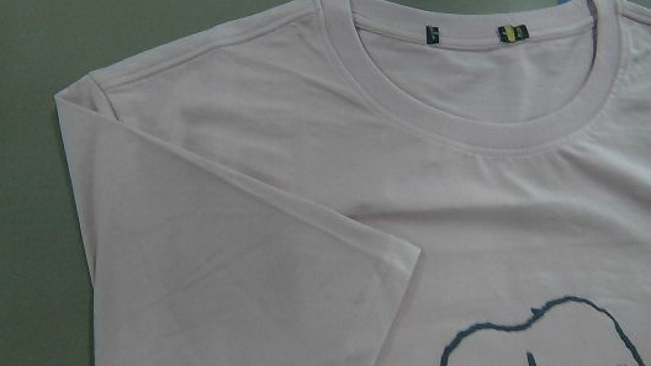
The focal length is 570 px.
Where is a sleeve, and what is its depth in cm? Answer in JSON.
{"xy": [247, 300], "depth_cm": 28.3}
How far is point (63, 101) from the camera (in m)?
0.30
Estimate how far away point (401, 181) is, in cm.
31.6
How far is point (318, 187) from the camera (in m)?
0.31
